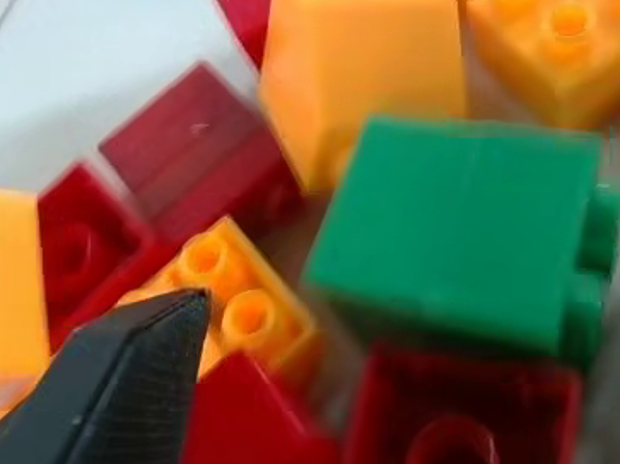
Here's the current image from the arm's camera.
Question: How far away from the viewer does the spot at pixel (586, 272) sit? Answer in a sentence.
Answer: The range from the camera to the spot at pixel (586, 272) is 9.1 centimeters.

Question: Please tell me whether the green block at (470, 234) or the spot at pixel (557, 58) is farther from the camera. Answer in a sentence.
Answer: For the green block at (470, 234) versus the spot at pixel (557, 58), the deeper object is the spot at pixel (557, 58).

Question: Can you measure the spot at pixel (557, 58) to the green block at (470, 234)? Answer in a sentence.
Answer: The spot at pixel (557, 58) and the green block at (470, 234) are 4.3 centimeters apart.

Question: How far from the camera would you say the spot at pixel (448, 301) is? Answer in a sentence.
Answer: The camera sees the spot at pixel (448, 301) at a depth of 8.6 centimeters.

Question: Seen from the camera, which is farther off, the spot at pixel (116, 261) or the spot at pixel (491, 376)? Answer in a sentence.
Answer: Of the spot at pixel (116, 261) and the spot at pixel (491, 376), the camera is farther from the spot at pixel (116, 261).

Question: From the camera, how far is the spot at pixel (137, 179)? Answer in a sentence.
Answer: In this image, the depth of the spot at pixel (137, 179) is roughly 14.3 centimeters.

Question: I'd like the distance from the camera to the spot at pixel (532, 270). Answer in a sentence.
Answer: Seen from the camera, the spot at pixel (532, 270) lies at a depth of 8.4 centimeters.

